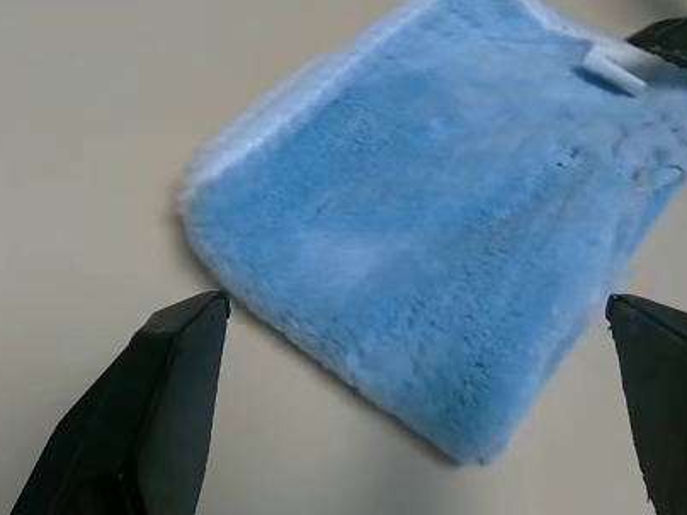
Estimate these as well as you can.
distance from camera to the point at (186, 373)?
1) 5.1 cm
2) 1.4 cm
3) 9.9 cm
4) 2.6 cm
3) 9.9 cm
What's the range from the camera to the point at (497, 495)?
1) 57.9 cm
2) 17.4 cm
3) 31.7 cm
2) 17.4 cm
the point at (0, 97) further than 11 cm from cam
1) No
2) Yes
2) Yes
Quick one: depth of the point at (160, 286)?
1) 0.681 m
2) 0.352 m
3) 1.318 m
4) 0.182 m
4) 0.182 m
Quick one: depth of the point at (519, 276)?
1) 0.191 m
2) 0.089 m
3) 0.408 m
1) 0.191 m
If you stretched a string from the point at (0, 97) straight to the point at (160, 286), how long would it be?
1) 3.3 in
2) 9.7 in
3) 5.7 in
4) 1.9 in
1) 3.3 in
